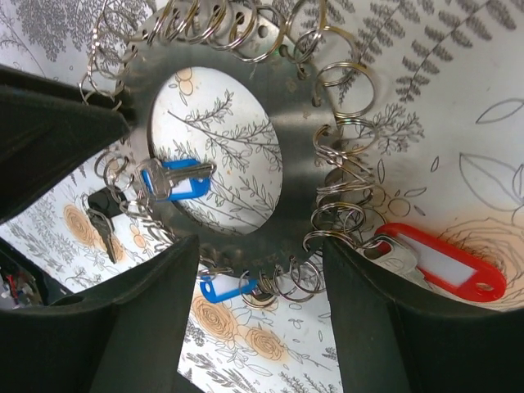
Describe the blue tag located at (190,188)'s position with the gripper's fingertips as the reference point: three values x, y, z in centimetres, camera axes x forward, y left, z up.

(2.7, 3.8, 2.5)

